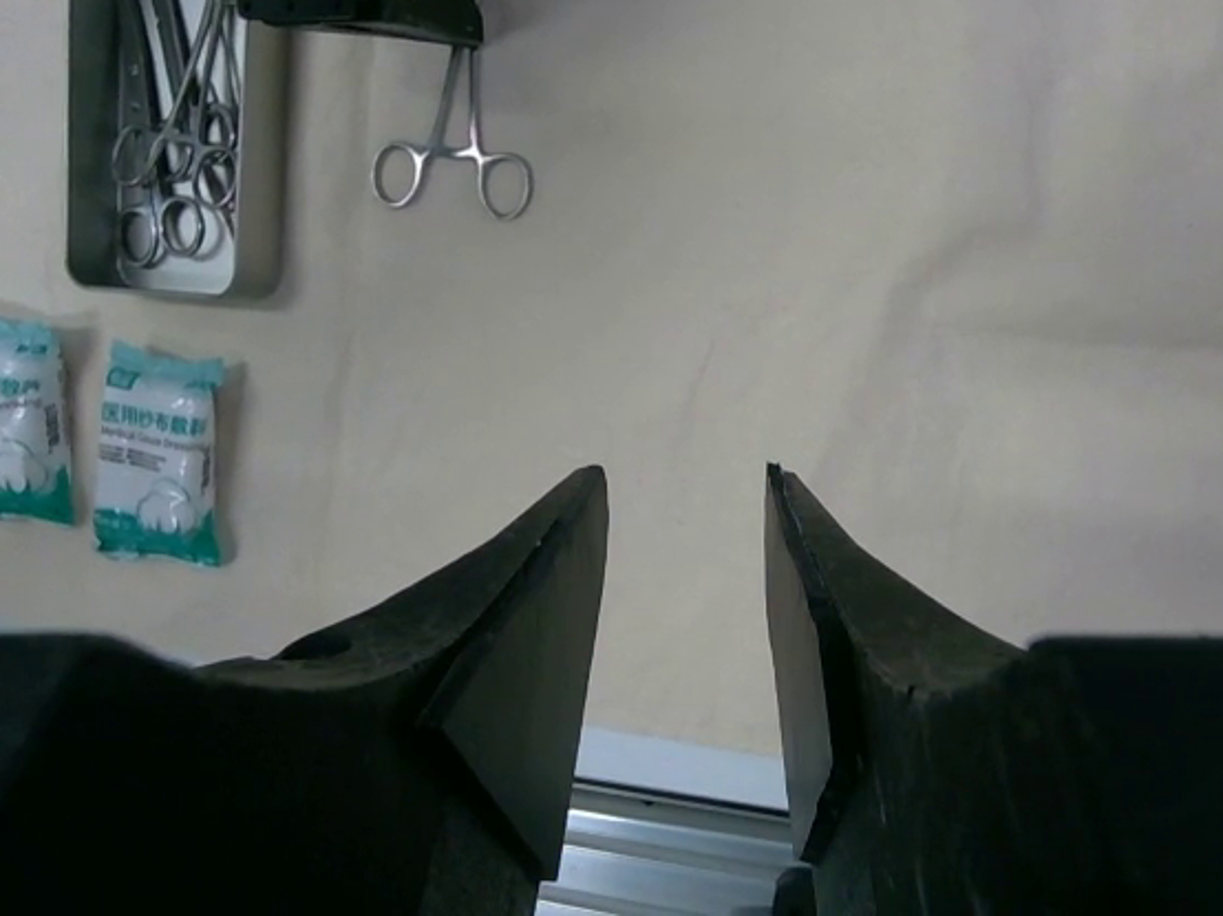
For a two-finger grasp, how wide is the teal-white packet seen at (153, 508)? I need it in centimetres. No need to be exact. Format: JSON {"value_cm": 5}
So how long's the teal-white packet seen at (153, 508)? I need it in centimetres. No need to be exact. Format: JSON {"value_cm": 9}
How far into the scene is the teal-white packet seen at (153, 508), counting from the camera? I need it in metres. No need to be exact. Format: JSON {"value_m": 0.39}
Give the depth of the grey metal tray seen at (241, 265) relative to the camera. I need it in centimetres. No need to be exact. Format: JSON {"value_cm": 38}
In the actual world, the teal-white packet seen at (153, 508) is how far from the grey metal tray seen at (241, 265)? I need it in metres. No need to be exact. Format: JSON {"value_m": 0.12}
